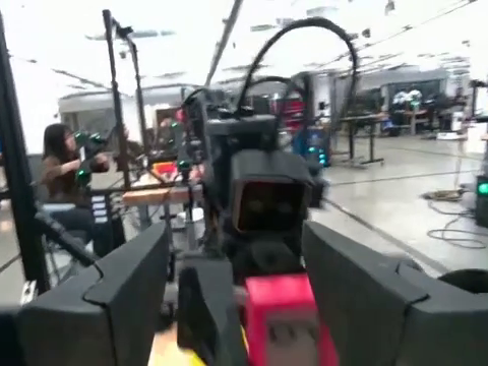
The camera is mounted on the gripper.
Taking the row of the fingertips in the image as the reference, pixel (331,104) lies above it.
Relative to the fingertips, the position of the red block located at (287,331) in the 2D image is lower.
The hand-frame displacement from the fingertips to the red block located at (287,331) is 1.0 in right, 2.4 in down and 0.8 in forward.
